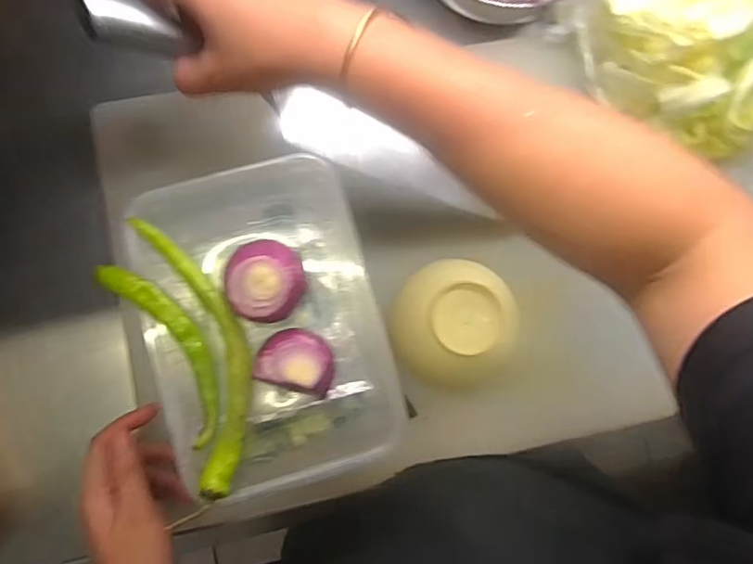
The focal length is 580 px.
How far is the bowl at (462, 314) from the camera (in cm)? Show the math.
Opposite edges: (389, 322), (519, 322)
Physical span ≈ 10.2 cm
Span in pixels = 519 − 389 = 130 px
Distance = focal length × physical span / span in pixels = 580 × 10.2 / 130 = 45.5 cm
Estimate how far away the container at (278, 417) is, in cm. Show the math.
Opposite edges: (222, 170), (305, 482)
Physical span ≈ 18.3 cm
Span in pixels = √((305 − 222)² + (482 − 170)²) = 323 px
Distance = focal length × physical span / span in pixels = 580 × 18.3 / 323 = 32.9 cm
